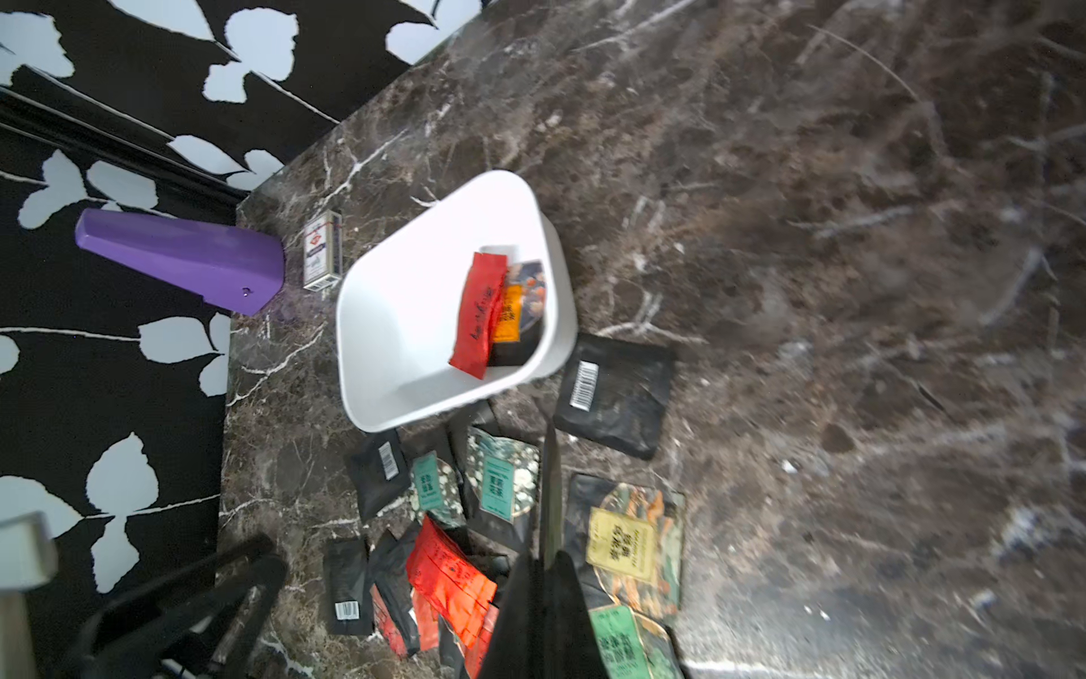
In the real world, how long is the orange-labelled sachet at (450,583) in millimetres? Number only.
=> 91
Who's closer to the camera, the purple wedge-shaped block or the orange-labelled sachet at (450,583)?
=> orange-labelled sachet
